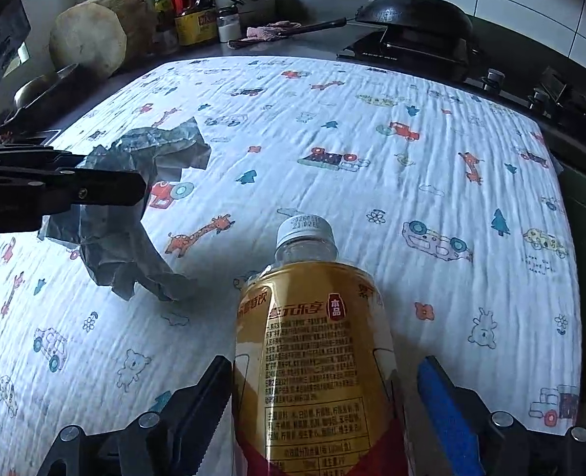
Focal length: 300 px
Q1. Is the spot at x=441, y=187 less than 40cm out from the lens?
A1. yes

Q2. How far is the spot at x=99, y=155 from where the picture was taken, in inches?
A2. Approximately 5.7in.

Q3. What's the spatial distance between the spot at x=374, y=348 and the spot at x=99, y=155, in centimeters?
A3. roughly 17.4cm

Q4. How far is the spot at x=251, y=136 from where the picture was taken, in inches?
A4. 11.5in.

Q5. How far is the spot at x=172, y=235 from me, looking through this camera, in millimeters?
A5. The spot at x=172, y=235 sits about 214mm away.

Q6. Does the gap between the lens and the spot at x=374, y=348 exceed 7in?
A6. no

